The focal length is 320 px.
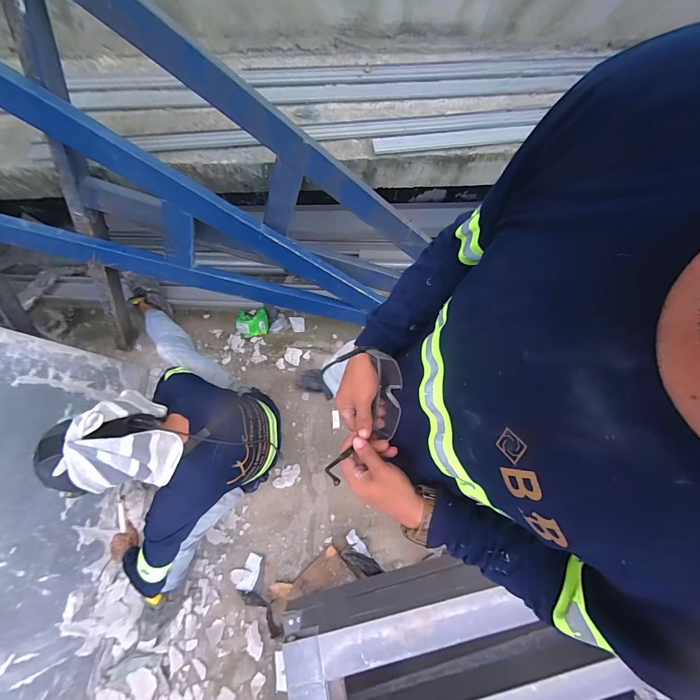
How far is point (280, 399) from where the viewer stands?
4.730 feet

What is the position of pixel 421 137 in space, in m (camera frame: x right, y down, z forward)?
(0.209, -0.622, 0.942)

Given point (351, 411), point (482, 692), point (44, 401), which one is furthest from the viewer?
point (44, 401)

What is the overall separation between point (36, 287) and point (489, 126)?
6.210 ft

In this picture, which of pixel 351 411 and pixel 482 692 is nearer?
pixel 351 411

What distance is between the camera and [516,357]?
0.230 metres

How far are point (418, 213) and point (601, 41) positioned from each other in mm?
794

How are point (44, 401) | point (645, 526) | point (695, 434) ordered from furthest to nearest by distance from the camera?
point (44, 401), point (645, 526), point (695, 434)

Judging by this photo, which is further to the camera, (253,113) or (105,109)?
(105,109)

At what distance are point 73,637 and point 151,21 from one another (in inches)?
66.01

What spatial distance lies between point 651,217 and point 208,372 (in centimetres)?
119.0

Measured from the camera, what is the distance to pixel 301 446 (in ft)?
4.519

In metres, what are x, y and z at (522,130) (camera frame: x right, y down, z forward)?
(0.504, -0.641, 0.939)

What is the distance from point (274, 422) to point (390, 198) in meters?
1.191

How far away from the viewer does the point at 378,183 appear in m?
1.022

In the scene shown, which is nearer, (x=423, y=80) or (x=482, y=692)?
(x=482, y=692)

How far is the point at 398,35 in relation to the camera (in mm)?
1010

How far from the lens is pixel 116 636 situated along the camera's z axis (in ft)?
3.558

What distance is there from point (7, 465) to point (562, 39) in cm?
213.0

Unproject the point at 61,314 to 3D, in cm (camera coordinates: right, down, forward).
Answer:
(-129.6, -16.1, 144.5)

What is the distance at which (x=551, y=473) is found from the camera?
8.65 inches

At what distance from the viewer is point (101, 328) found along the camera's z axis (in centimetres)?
145.5

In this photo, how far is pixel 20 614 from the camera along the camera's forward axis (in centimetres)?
92.0
